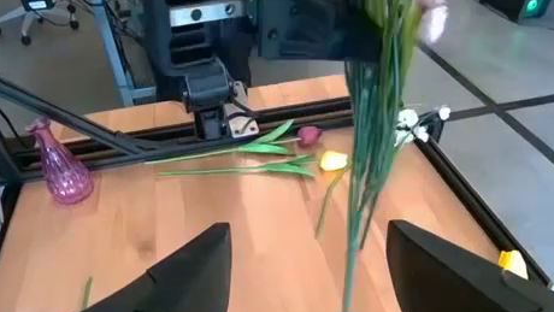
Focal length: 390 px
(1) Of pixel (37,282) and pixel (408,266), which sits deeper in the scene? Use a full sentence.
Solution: Of pixel (37,282) and pixel (408,266), the one sitting further away is pixel (37,282).
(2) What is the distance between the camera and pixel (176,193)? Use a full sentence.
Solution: The camera depth at pixel (176,193) is 66.8 centimeters.
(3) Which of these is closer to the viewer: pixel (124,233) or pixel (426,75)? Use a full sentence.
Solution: Between pixel (124,233) and pixel (426,75), the lens is nearest to pixel (124,233).
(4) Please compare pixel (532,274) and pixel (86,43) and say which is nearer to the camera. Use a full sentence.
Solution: Checking pixel (532,274) against pixel (86,43), the one with less depth is pixel (532,274).
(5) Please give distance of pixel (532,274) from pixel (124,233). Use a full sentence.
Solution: Taking depth into account, pixel (532,274) and pixel (124,233) are 58.3 centimeters apart.
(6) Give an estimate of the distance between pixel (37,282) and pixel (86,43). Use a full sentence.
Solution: The distance separating pixel (37,282) and pixel (86,43) is roughly 288.1 centimeters.
